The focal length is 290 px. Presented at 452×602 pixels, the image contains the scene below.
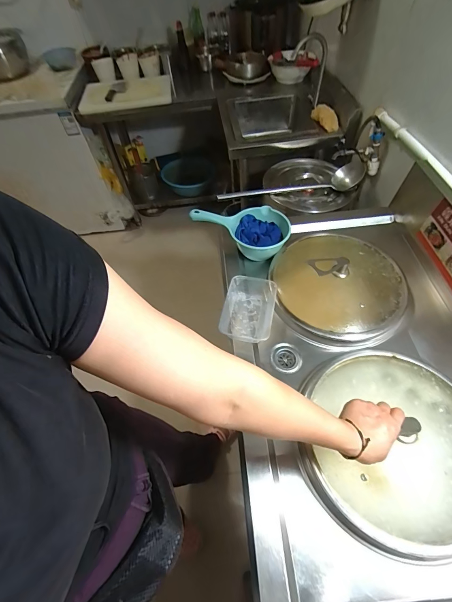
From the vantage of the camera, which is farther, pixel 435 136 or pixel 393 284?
pixel 435 136

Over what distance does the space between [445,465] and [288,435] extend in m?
0.366

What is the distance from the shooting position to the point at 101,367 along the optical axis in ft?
0.750

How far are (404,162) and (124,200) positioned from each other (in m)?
1.453

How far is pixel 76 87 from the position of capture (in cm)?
141.8

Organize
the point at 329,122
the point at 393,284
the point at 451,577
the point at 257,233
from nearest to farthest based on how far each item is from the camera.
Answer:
the point at 451,577
the point at 393,284
the point at 257,233
the point at 329,122

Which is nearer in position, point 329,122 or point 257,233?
point 257,233

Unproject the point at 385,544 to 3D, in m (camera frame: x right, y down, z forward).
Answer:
(0.239, 0.365, 0.441)

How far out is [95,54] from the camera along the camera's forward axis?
1.439 meters

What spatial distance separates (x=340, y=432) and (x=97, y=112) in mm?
1593

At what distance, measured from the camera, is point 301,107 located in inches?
54.27

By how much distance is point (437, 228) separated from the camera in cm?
70.3

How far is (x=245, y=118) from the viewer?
1345mm

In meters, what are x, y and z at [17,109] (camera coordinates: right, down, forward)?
(-0.905, -0.833, 1.275)

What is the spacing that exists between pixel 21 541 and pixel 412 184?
968 mm

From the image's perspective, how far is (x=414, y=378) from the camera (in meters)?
0.581

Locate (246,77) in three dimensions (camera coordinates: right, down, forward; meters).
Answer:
(0.099, -1.060, 1.391)

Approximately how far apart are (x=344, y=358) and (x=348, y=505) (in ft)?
0.839

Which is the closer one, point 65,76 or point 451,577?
point 451,577

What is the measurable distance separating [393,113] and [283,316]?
75.0 centimetres

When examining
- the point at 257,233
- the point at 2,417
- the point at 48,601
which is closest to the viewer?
the point at 2,417

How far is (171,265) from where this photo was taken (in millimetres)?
1777

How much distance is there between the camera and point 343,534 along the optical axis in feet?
1.621
